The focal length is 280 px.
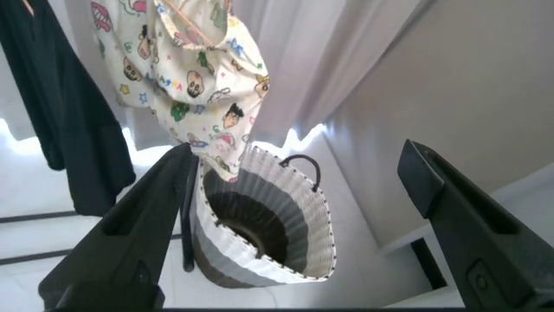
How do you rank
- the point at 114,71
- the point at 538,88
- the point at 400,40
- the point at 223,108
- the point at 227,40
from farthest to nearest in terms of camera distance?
the point at 400,40 > the point at 538,88 > the point at 114,71 > the point at 223,108 > the point at 227,40

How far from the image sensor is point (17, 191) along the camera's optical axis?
100.7 cm

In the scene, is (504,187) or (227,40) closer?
(227,40)

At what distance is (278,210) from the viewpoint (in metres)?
1.12

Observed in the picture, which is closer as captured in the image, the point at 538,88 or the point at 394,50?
the point at 538,88

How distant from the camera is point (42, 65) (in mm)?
464

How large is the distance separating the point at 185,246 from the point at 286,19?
954 mm

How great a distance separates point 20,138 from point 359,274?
1.56 m

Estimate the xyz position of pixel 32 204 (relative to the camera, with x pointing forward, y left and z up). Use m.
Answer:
(1.005, 0.881, -0.180)

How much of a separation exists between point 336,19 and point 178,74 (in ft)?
2.65

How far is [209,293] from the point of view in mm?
1041

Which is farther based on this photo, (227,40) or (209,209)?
(209,209)

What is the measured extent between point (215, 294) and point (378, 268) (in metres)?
0.81

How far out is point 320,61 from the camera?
130.7cm

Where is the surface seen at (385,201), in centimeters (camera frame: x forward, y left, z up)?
(138.9, -54.8, -22.8)

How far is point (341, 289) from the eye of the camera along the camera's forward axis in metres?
1.25

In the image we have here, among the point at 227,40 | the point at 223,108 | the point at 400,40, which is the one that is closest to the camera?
the point at 227,40

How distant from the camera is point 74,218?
3.384 ft

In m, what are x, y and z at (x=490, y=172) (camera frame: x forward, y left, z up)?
(0.976, -0.757, -0.059)

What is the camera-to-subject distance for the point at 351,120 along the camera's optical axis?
5.116 feet

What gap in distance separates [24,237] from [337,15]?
137.6cm

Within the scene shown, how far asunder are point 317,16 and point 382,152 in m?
0.71

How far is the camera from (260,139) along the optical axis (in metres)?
1.57
